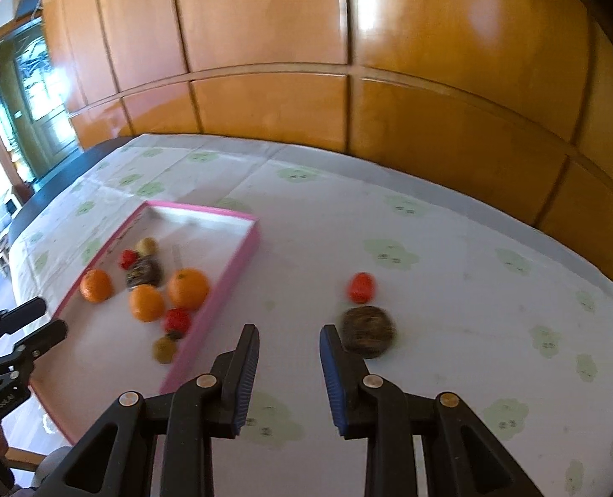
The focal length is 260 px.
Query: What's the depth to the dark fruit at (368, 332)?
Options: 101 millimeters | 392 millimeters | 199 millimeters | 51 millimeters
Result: 199 millimeters
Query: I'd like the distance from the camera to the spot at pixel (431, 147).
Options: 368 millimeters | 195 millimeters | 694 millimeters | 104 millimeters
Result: 368 millimeters
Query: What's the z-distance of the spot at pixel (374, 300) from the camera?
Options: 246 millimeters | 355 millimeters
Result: 246 millimeters
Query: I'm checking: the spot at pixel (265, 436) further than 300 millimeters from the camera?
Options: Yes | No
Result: No
